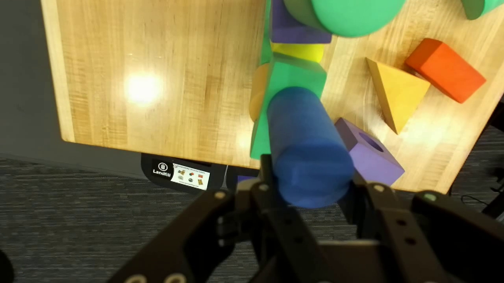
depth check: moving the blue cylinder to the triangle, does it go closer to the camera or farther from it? Farther
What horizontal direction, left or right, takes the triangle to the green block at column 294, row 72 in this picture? Left
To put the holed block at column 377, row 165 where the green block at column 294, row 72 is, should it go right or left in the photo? Left
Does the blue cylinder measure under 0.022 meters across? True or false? False
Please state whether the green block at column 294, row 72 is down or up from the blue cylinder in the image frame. Up
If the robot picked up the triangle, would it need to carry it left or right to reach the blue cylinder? Left
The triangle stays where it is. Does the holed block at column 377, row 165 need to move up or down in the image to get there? Up
